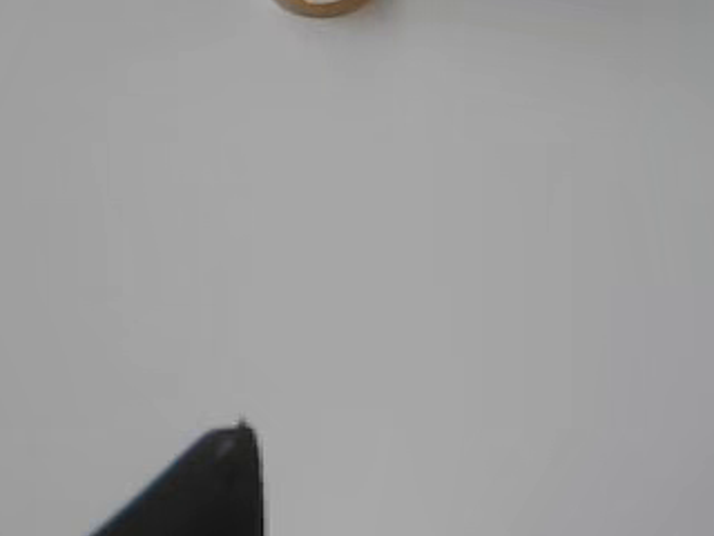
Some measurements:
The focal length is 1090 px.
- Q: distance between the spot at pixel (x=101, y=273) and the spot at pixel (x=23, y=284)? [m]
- Straight line: 0.028 m.
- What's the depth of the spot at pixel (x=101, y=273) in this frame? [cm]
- Looks like 42.5 cm.
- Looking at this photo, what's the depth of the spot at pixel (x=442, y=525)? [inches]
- 14.0 in or so.
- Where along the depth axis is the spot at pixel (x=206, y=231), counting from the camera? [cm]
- I'd estimate 43.5 cm.
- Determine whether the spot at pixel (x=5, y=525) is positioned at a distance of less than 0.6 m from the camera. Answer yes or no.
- Yes
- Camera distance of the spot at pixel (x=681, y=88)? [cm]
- Close to 46.9 cm.
